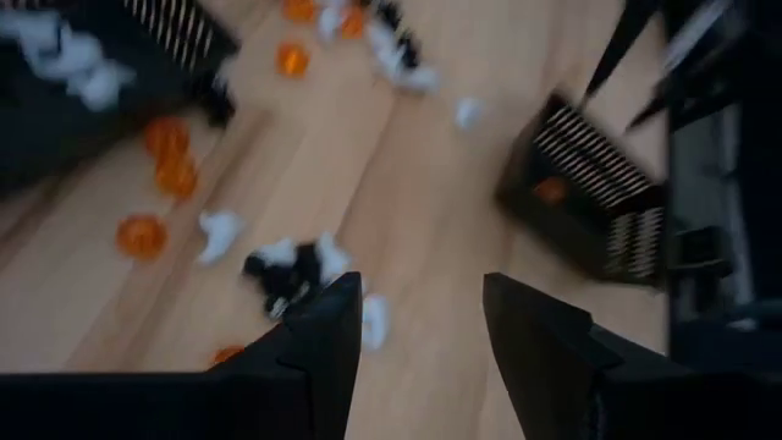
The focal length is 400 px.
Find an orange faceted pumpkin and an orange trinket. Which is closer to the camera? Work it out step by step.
Orange faceted pumpkin: at (142, 236), depth ~ 20.7 cm
Orange trinket: at (348, 34), depth ~ 31.9 cm
Compare the depths: 20.7 < 31.9
Closer: orange faceted pumpkin
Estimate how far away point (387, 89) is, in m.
0.32
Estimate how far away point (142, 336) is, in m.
0.20
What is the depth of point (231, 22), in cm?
27.4
